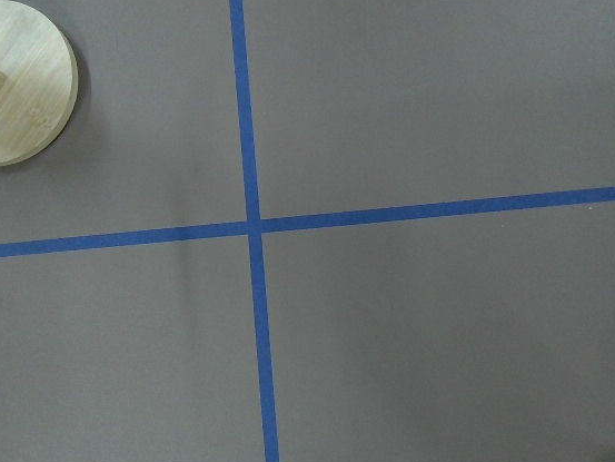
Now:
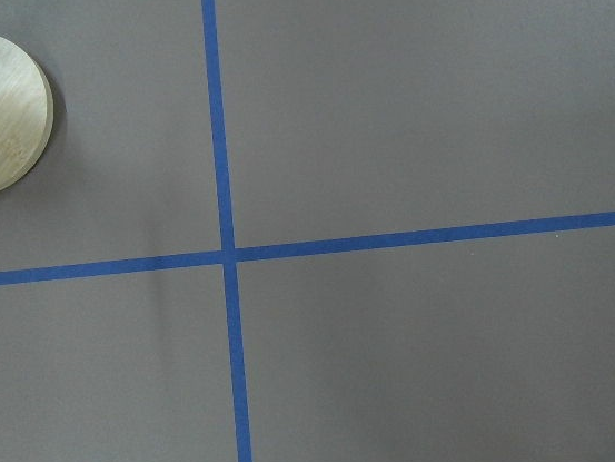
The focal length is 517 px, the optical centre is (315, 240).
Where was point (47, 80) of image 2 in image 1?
[71, 49]
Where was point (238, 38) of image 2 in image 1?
[265, 5]
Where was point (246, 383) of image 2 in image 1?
[271, 355]
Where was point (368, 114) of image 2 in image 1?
[397, 83]
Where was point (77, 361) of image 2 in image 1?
[102, 331]
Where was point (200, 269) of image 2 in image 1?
[226, 240]
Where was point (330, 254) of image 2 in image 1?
[357, 225]
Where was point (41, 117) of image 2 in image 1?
[66, 86]
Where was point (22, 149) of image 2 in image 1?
[47, 118]
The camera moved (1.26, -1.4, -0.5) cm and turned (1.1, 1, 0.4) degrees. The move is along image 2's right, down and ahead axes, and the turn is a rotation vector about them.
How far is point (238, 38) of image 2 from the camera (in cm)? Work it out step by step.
In image 1: (265, 5)
Lens distortion: small
With the camera's turn undone = (265, 5) rotated by (-1.1, -1, -0.4) degrees = (255, 17)
Parallax in y = 17 - 38 = -21 px
Pixels from centre = 17 - 240 = -223 px
Depth = (focal length * move down - pixels from centre * move ahead) / parallax = (517 * (-1.4) - (-223) * (-0.5)) / (-21) = (-723.8 - 111.5) / (-21) = -835.3 / (-21) = 39.8 cm
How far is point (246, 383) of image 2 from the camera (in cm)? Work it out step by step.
In image 1: (271, 355)
Lens distortion: small
With the camera's turn undone = (271, 355) rotated by (-1.1, -1, -0.4) degrees = (263, 366)
Parallax in x = 263 - 246 = 17 px
Pixels from centre = 263 - 315 = -52 px
Depth = (focal length * move right - pixels from centre * move ahead) / parallax = (517 * 1.26 - (-52) * (-0.5)) / 17 = (651.42 - 26) / 17 = 625.42 / 17 = 36.8 cm
